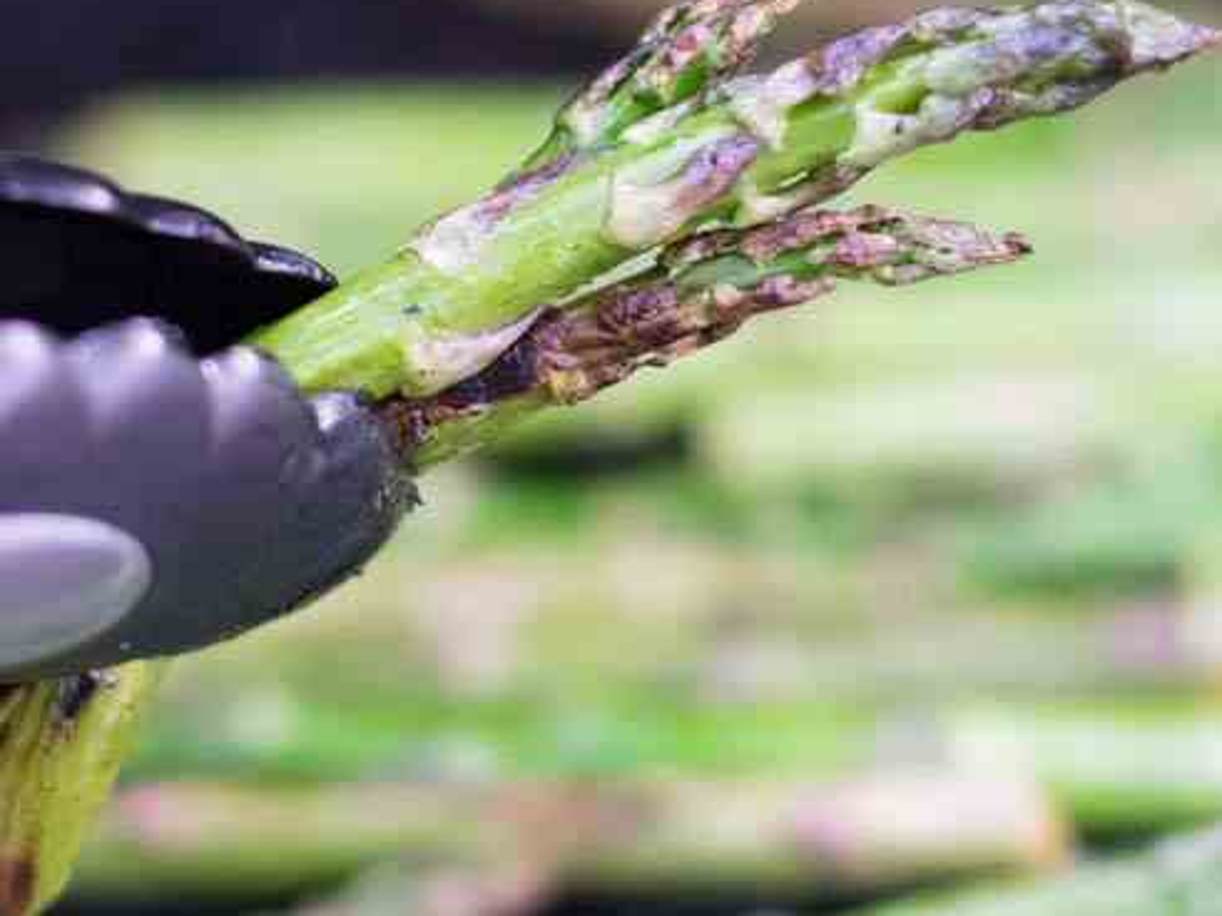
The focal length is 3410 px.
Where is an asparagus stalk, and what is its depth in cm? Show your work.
Position in the image: (578, 835)
Opposite edges: (93, 842), (1056, 827)
Apparent size = √((1056 − 93)² + (842 − 827)²) = 963 px
True size ≈ 9.5 cm
Depth = focal length × true size ÷ apparent size = 3410 × 9.5 ÷ 963 = 33.6 cm
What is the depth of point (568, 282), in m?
0.24
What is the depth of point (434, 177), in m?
0.46
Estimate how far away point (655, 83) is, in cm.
24.5
